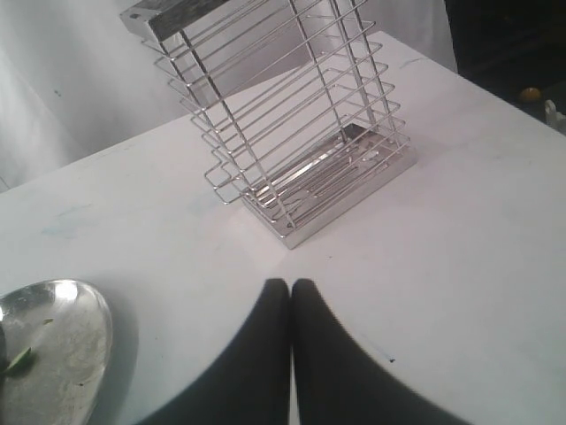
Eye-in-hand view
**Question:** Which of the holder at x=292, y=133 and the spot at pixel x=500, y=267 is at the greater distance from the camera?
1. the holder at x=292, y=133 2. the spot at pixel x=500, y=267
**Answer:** 1. the holder at x=292, y=133

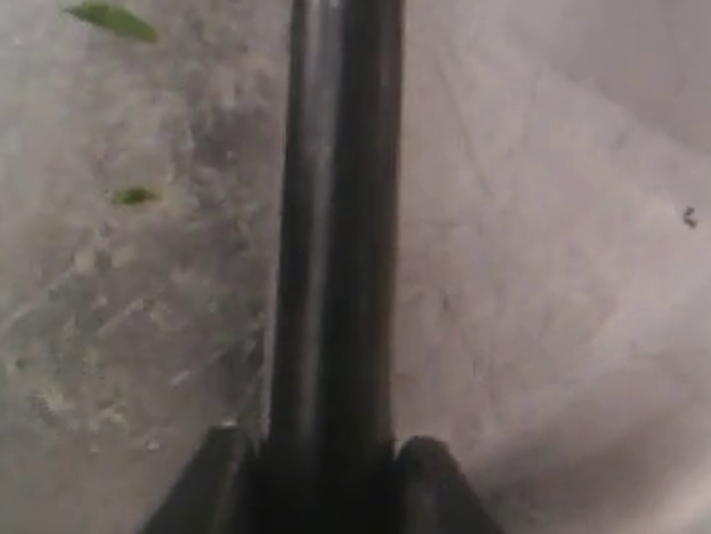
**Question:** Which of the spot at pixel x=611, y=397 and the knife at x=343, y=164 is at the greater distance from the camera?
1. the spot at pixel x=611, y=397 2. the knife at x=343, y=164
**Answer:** 1. the spot at pixel x=611, y=397

